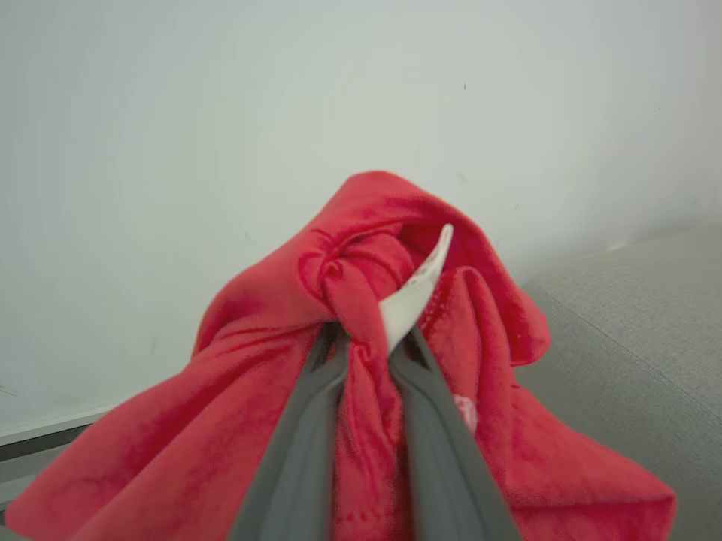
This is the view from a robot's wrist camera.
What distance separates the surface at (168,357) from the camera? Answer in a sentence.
The camera's distance to the surface at (168,357) comes out to 69.8 cm.
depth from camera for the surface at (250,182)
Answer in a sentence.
The z-distance from the camera to the surface at (250,182) is 60.5 cm.
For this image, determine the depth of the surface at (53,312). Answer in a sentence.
The surface at (53,312) appears at a camera distance of 58.2 cm.
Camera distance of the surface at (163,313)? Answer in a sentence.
Seen from the camera, the surface at (163,313) lies at a depth of 65.4 cm.
